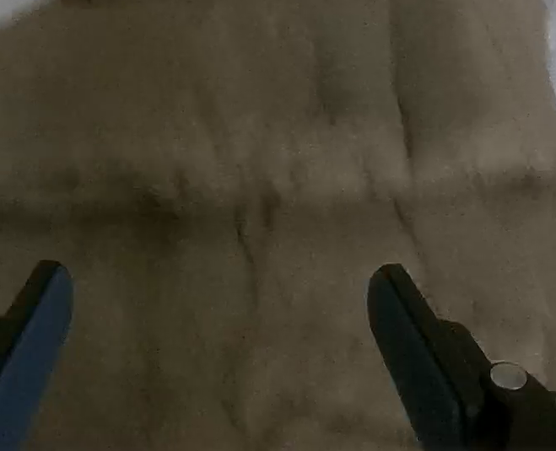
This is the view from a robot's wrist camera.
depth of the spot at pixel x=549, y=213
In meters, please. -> Roughly 0.264 meters from the viewpoint.
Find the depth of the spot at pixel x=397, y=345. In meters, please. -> It's about 0.099 meters away.
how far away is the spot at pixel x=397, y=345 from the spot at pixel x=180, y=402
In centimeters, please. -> Around 19.6 centimeters.
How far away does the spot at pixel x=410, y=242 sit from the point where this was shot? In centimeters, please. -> About 27.9 centimeters from the camera.
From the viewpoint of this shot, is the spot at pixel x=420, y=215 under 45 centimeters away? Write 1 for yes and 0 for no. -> 1
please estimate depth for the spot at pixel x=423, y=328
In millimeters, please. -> 93 millimeters from the camera.
